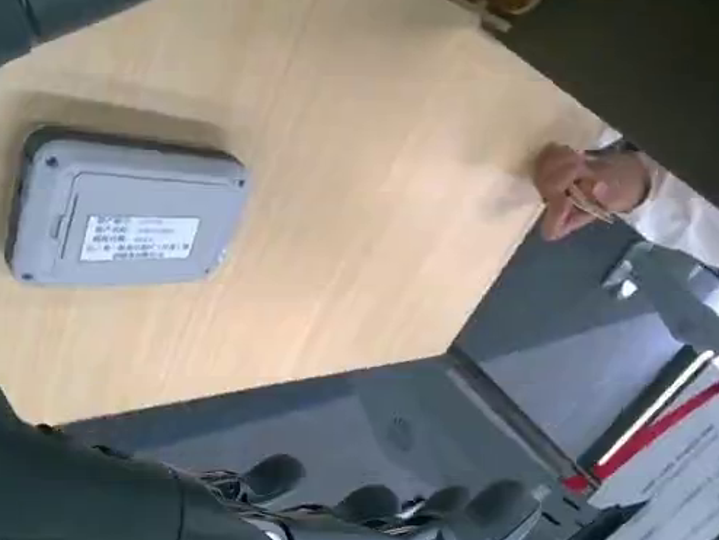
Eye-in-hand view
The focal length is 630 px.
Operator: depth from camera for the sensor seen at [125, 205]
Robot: 33.4 cm
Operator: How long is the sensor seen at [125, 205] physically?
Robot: 12.6 cm
